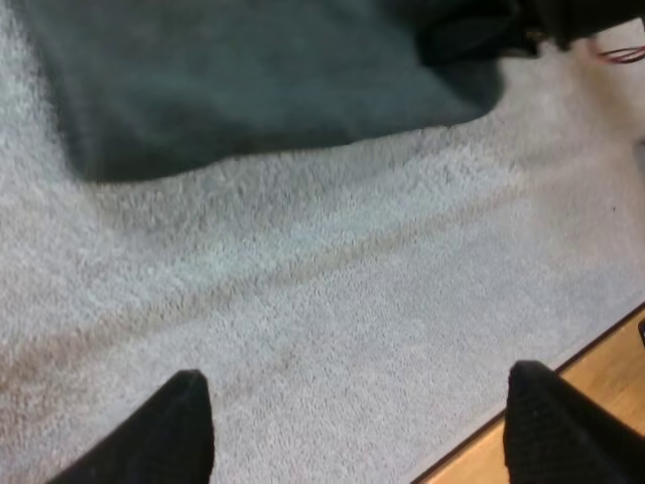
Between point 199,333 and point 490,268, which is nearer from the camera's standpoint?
point 199,333

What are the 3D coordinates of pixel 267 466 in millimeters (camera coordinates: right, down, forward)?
(-34, 107, 310)

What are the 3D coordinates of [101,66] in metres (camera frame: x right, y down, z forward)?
(-0.112, -0.089, 0.295)

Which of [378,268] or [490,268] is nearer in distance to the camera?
[378,268]

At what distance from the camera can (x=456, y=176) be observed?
418 millimetres

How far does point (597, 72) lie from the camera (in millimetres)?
534

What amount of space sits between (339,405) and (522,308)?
0.551 feet

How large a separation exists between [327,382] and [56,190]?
0.167 metres

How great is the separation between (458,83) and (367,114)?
0.089 metres

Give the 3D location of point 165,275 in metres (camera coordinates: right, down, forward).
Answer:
(-0.082, 0.011, 0.296)

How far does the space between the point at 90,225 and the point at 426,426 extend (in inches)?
8.76

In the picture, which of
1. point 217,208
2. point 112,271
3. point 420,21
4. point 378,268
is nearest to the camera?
point 112,271

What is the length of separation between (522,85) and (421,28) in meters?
0.107

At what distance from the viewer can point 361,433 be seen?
0.344 m

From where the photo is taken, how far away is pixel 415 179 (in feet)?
1.303

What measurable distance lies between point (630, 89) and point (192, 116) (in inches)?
16.74

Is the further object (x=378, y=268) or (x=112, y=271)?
(x=378, y=268)

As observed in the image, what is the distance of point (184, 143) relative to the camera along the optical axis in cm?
31.1

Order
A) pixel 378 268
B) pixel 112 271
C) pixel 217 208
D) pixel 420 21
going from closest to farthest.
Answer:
pixel 112 271
pixel 217 208
pixel 378 268
pixel 420 21

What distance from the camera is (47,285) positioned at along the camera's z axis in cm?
26.7

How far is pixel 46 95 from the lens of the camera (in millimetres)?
279

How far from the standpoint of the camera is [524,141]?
1.524 ft

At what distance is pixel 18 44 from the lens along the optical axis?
276 millimetres
